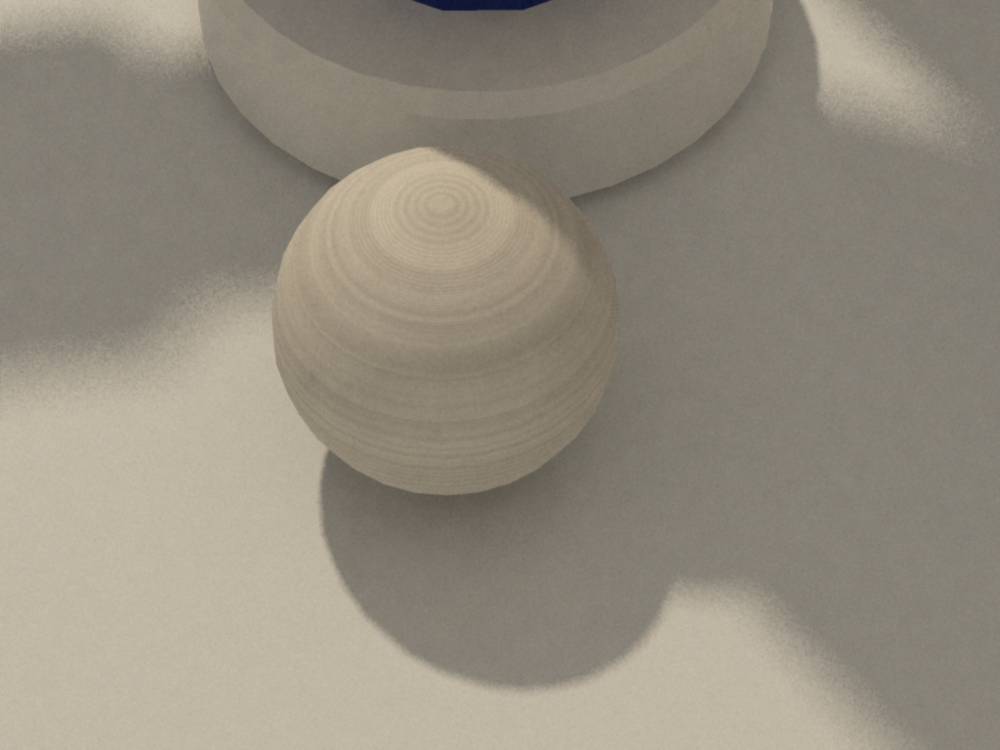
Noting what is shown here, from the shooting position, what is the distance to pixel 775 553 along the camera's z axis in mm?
555

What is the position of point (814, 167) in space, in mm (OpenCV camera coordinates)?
(68, -45, 617)

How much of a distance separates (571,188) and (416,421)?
0.101 metres

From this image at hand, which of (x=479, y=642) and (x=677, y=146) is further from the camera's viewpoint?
(x=677, y=146)

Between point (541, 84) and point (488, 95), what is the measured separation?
11 mm

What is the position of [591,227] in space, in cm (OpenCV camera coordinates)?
(1.7, -2.8, 54.4)

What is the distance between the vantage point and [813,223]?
0.607 m

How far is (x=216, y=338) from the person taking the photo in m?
0.589

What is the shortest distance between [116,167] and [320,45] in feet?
0.190

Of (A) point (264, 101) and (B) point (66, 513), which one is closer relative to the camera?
(B) point (66, 513)

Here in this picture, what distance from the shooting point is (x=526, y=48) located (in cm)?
59.1

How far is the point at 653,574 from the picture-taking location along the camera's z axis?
552 millimetres

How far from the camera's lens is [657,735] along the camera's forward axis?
1.738 feet

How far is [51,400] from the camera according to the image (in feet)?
1.902

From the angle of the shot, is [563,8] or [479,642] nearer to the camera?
[479,642]

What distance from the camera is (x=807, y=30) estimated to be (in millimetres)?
643

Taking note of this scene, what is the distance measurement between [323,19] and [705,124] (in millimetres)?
86

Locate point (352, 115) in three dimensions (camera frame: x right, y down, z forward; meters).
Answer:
(-0.031, -0.054, 0.592)

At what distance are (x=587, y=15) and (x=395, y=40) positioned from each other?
41mm

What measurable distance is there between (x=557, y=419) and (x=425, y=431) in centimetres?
2.5

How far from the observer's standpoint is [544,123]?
23.12 inches
